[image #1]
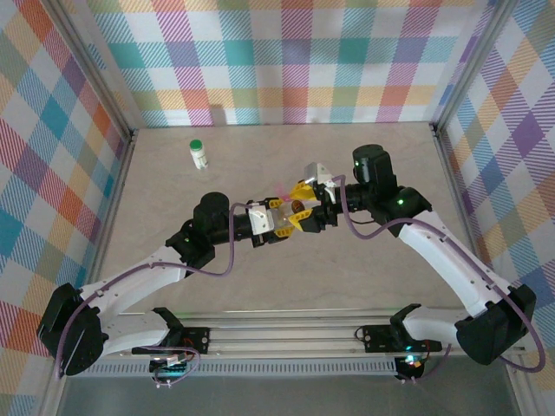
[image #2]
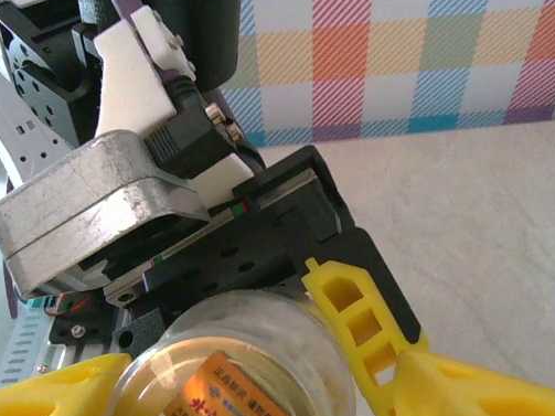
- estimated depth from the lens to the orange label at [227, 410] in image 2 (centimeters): 7
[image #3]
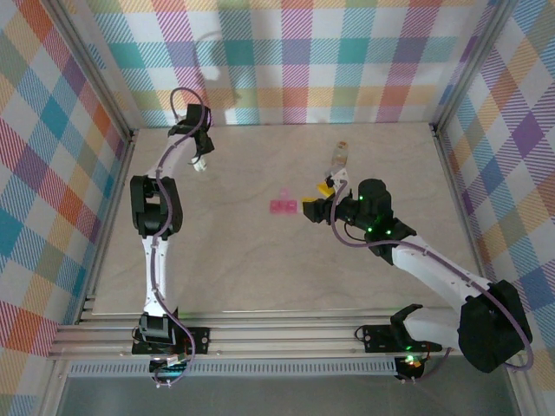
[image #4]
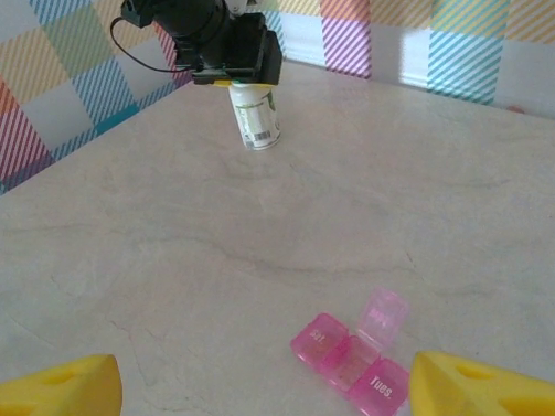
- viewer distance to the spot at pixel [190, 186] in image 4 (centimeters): 53
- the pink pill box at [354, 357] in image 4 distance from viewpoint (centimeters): 31
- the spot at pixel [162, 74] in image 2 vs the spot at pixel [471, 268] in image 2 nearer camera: spot at pixel [162, 74] in image 2
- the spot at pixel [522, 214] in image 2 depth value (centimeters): 57
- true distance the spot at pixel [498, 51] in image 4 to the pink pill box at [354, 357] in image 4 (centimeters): 39
